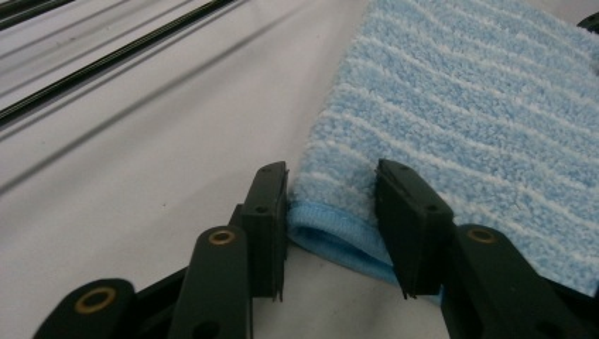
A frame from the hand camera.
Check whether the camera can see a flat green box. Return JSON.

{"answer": false}

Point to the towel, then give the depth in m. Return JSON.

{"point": [479, 106], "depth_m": 0.112}

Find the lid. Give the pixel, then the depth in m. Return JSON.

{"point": null, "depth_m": null}

